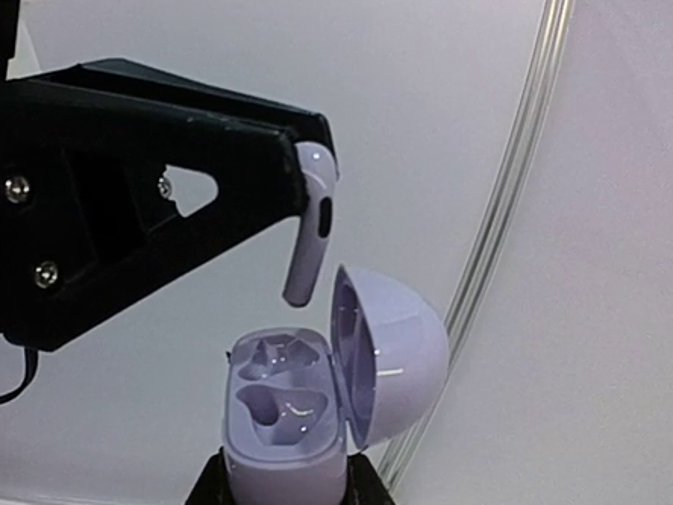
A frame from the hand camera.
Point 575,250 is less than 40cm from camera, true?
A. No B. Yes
A
